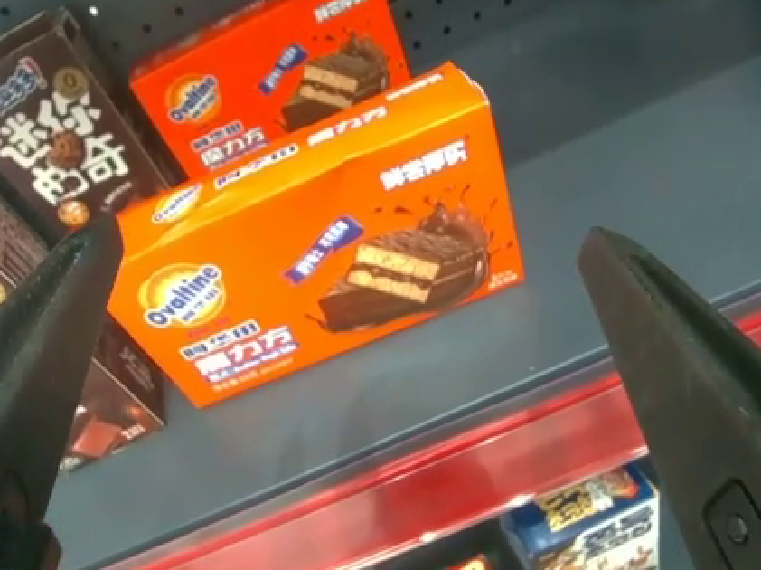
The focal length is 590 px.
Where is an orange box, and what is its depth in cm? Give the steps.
Location: (337, 239)
Opposite edges: (129, 331), (500, 164)
Size in the image = sqrt((500 - 129)^2 + (331 - 164)^2) = 407 px
Physical size: about 17.1 cm
Distance = focal length * physical size / size in the image = 590 * 17.1 / 407 = 24.8 cm
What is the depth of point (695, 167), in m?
0.290
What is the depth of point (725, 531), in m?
0.081
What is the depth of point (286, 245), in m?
0.243
